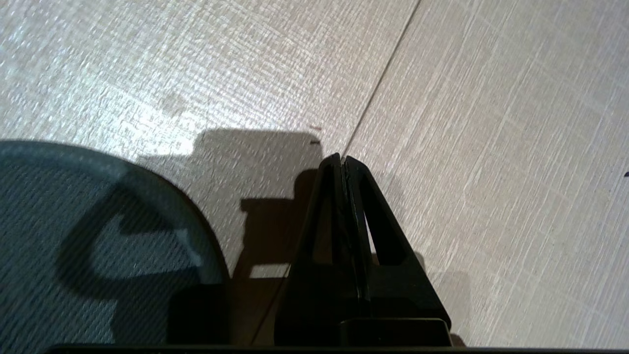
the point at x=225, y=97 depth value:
129 mm.
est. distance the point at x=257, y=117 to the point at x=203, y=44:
35 mm.
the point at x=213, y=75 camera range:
127 mm.
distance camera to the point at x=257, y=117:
131 mm.
